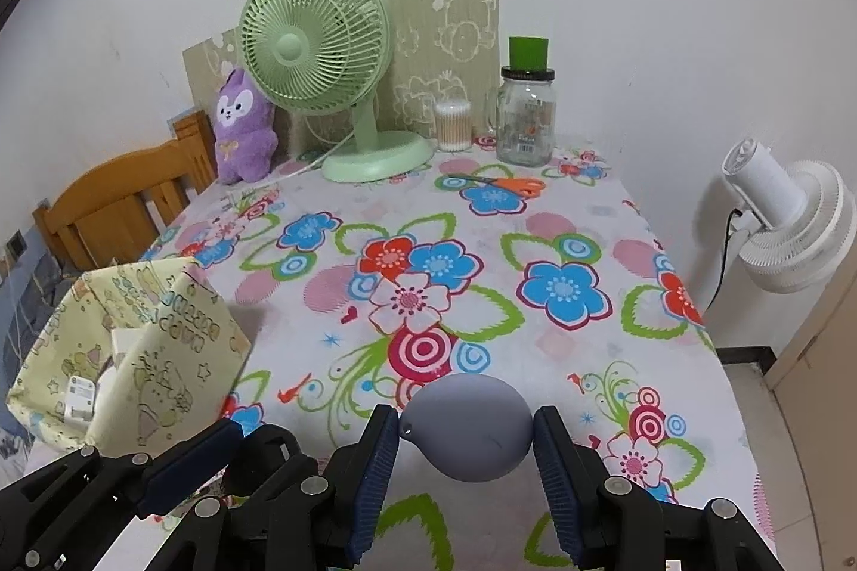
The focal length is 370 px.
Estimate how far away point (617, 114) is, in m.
0.533
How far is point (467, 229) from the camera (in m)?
0.369
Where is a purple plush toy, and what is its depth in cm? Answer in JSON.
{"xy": [244, 133], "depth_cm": 46.5}
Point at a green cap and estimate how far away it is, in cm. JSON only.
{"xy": [526, 50], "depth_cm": 36.5}
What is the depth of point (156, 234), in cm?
68.4
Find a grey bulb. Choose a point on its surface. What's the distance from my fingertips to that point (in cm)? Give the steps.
Where the fingertips would meet: pixel (468, 425), depth ≈ 12.9 cm
Grey bulb: pixel (469, 424), depth ≈ 11.7 cm
Forward = object depth - fingertip depth = 11.7 - 12.9 = -1.2 cm
Right of the fingertips ≈ 0.0 cm
Down from the fingertips ≈ -0.4 cm
Straight-line distance = √(forward² + right² + down²) = √((-1.2)² + 0.0² + (-0.4)²) = 1.3 cm
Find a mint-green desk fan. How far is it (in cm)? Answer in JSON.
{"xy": [313, 37], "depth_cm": 28.2}
